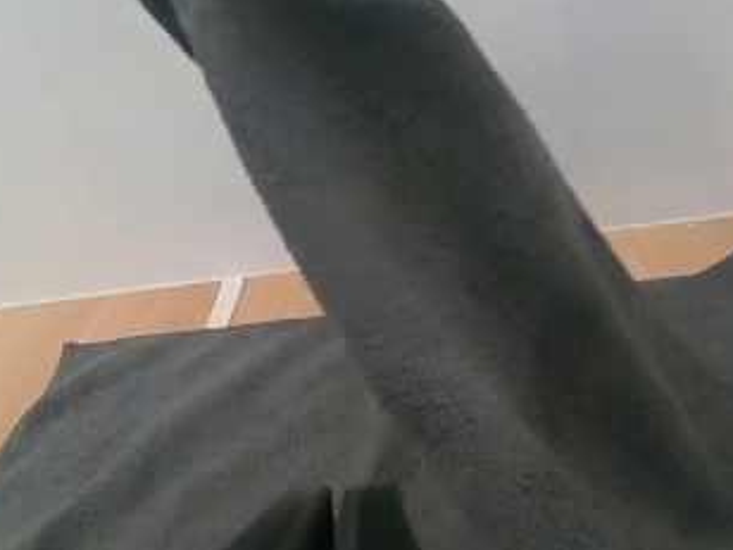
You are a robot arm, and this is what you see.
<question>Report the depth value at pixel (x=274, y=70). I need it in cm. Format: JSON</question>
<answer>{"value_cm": 22.3}</answer>
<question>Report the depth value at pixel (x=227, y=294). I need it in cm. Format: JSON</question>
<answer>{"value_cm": 49.9}</answer>
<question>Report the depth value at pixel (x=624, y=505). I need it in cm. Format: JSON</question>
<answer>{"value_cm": 27.6}</answer>
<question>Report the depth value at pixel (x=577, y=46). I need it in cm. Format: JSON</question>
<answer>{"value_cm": 43.6}</answer>
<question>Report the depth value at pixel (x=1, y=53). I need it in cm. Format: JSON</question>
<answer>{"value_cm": 46.3}</answer>
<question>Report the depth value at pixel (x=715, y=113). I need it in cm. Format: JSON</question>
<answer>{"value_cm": 44.6}</answer>
